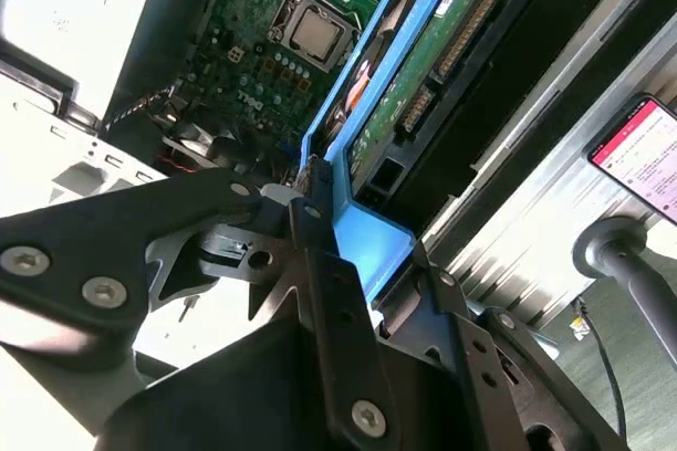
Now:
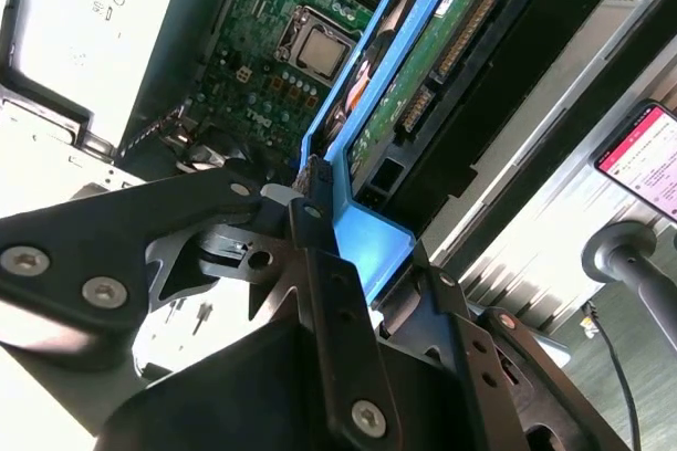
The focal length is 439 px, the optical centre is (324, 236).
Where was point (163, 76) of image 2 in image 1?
[151, 50]
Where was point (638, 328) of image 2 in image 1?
[628, 331]
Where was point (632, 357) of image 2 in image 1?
[621, 359]
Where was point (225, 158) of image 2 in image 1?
[213, 137]
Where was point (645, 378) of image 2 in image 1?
[633, 381]
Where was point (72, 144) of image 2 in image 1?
[54, 113]
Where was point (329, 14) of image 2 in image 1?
out of view
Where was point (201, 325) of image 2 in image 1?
[188, 312]
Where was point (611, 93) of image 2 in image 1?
[605, 75]
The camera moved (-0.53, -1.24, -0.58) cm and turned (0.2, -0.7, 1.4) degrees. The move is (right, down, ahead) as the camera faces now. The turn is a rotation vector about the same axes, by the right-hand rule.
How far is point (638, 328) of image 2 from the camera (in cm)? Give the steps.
Same point in image 1: (628, 331)
Lens distortion: small
Without the rotation = (628, 331) rotated by (-0.2, 0.7, -1.4) degrees = (639, 326)
Parallax in y = 326 − 328 = -2 px, too small to triangulate
Estimated depth ≈ 161.2 cm
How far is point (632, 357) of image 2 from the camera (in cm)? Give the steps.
Same point in image 1: (621, 359)
Lens distortion: small
Without the rotation = (621, 359) rotated by (-0.2, 0.7, -1.4) degrees = (632, 354)
Parallax in y = 354 − 357 = -3 px, too small to triangulate
Estimated depth ≈ 168.2 cm
